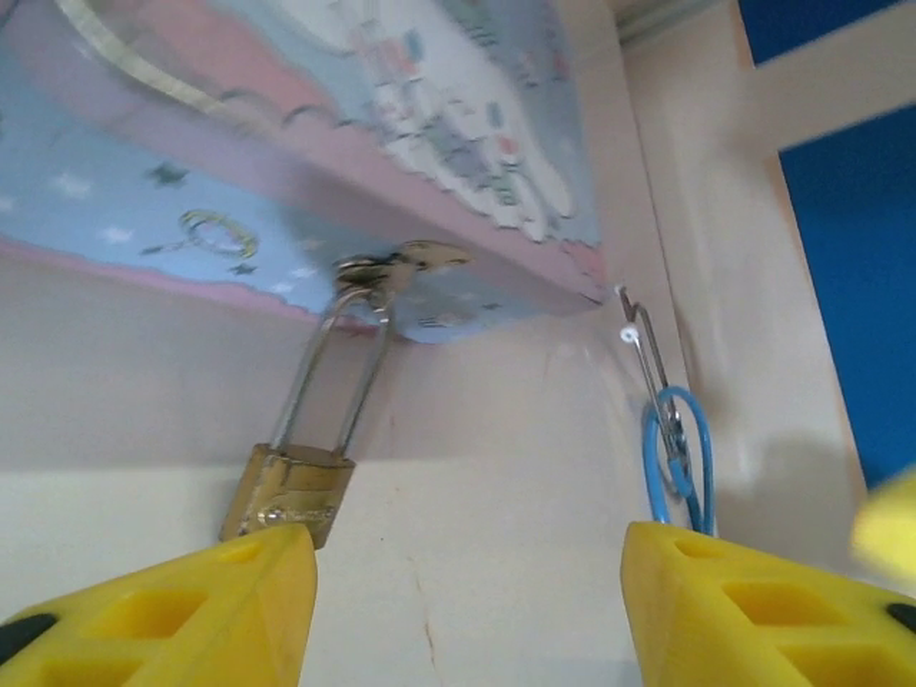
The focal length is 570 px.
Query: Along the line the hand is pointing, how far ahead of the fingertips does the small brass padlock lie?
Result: approx. 4.2 cm
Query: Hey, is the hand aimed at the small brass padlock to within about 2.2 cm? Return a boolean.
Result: false
